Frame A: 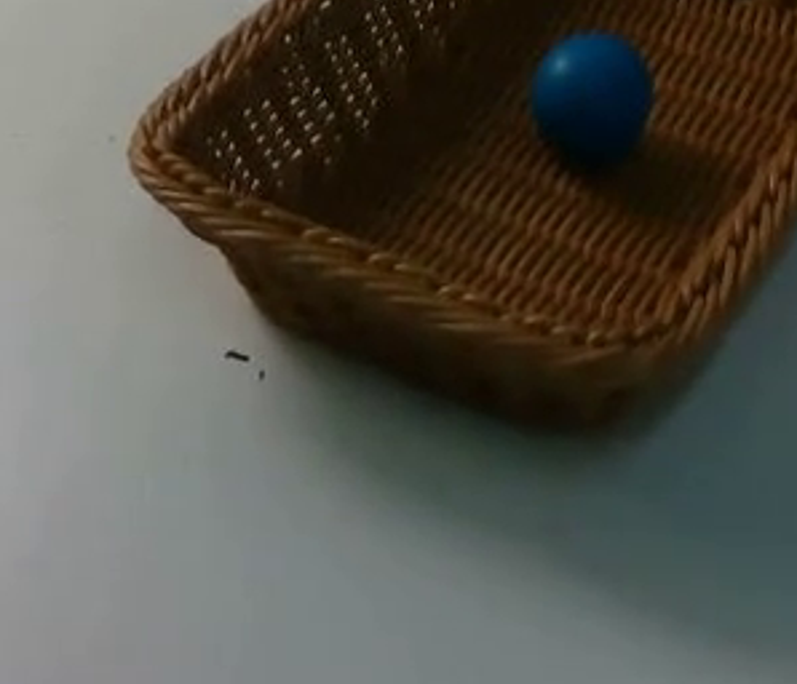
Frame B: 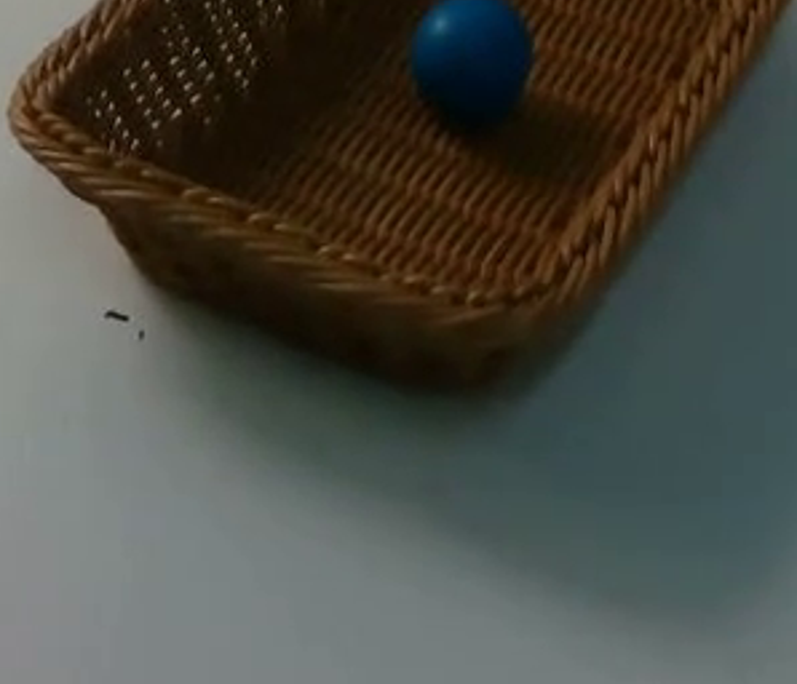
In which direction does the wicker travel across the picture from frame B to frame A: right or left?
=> right
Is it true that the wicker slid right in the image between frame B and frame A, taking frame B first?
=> yes
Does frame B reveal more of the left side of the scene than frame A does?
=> no
